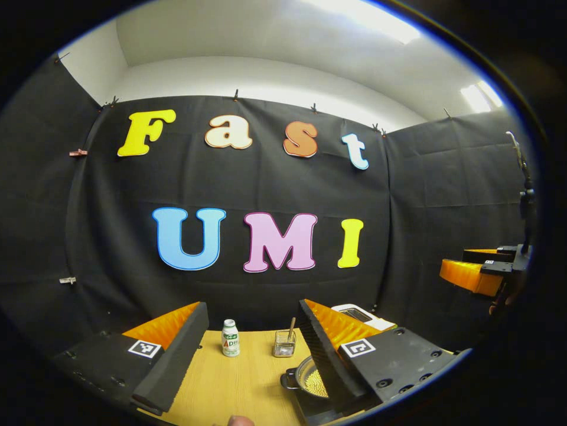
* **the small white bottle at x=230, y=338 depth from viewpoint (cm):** 48.3
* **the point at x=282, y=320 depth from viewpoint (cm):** 83.6
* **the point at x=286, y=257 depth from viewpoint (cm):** 87.4
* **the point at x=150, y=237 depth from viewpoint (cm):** 68.3
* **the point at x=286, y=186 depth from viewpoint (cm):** 90.9
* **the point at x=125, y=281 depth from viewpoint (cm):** 59.0
